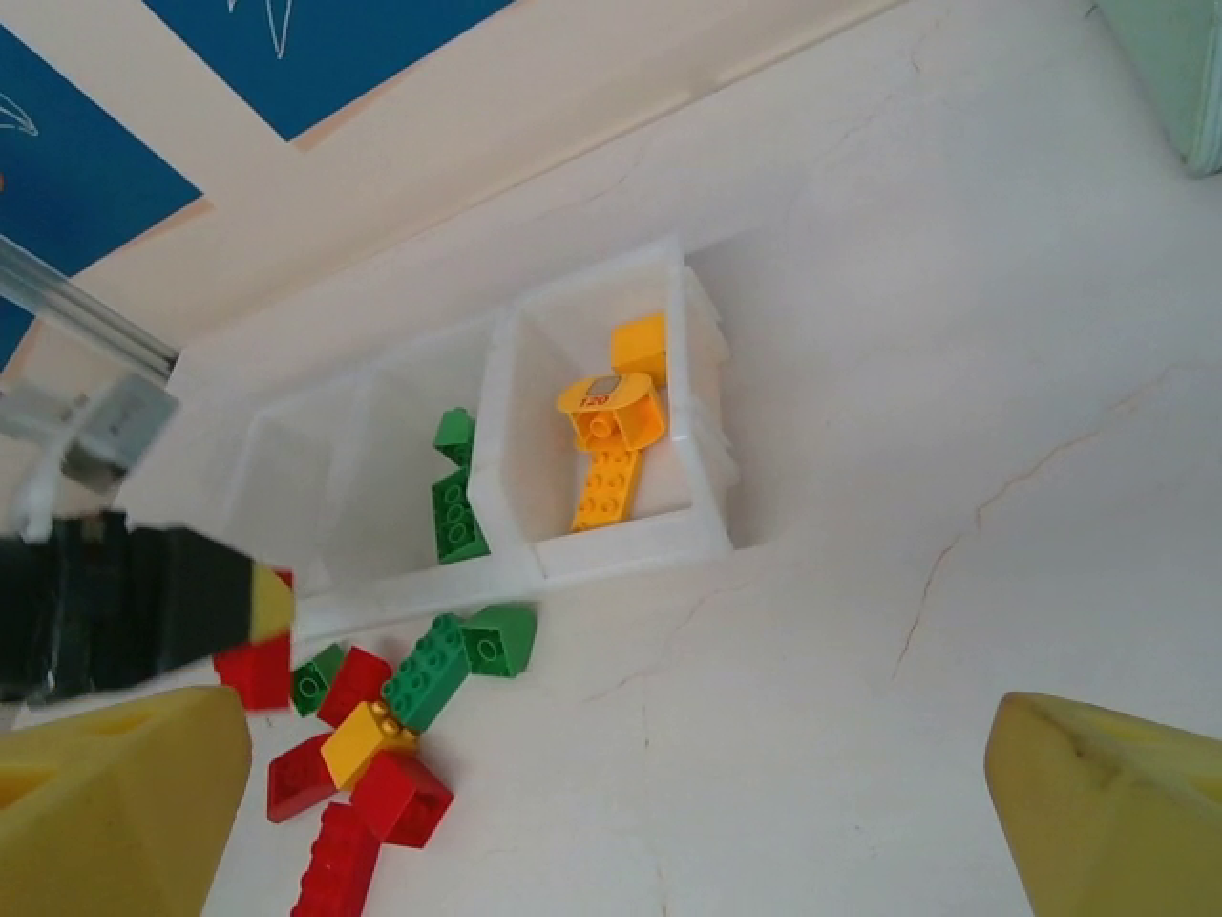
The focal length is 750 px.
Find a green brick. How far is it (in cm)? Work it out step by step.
Position in the image: (434, 669)
Edge pixels: (397, 718), (461, 635)
Size in the image = sqrt((461 - 397)^2 + (718 - 635)^2) = 105 px
Actual size: about 6.0 cm
Distance from the camera = focal length * actual size / size in the image = 750 * 6.0 / 105 = 42.9 cm
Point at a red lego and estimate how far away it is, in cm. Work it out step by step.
Position in the image: (401, 801)
Edge pixels: (364, 777), (436, 823)
Size in the image = sqrt((436 - 364)^2 + (823 - 777)^2) = 85 px
Actual size: about 4.7 cm
Distance from the camera = focal length * actual size / size in the image = 750 * 4.7 / 85 = 41.5 cm
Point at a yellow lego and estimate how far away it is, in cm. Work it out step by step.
Position in the image: (371, 730)
Edge pixels: (325, 763), (396, 722)
Size in the image = sqrt((396 - 325)^2 + (763 - 722)^2) = 82 px
Actual size: about 4.9 cm
Distance from the camera = focal length * actual size / size in the image = 750 * 4.9 / 82 = 44.8 cm
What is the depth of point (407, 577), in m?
0.45
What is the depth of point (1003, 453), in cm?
35.2
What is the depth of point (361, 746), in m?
0.42
